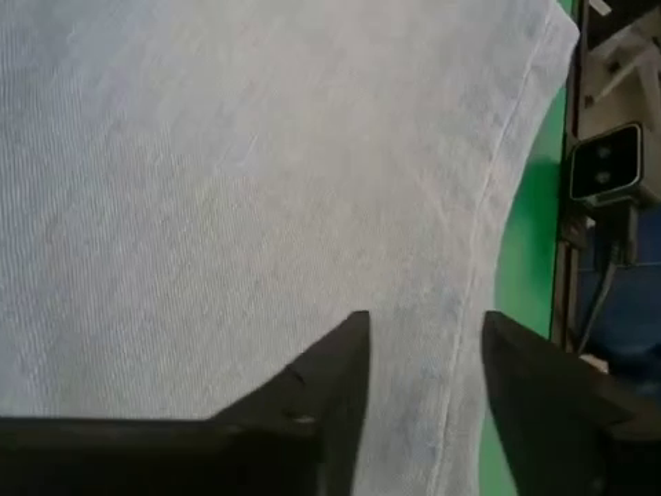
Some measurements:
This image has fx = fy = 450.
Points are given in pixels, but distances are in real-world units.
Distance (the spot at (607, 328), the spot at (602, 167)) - 14.8 in
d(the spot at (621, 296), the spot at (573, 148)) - 13.4 in
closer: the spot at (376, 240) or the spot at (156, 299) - The spot at (156, 299)
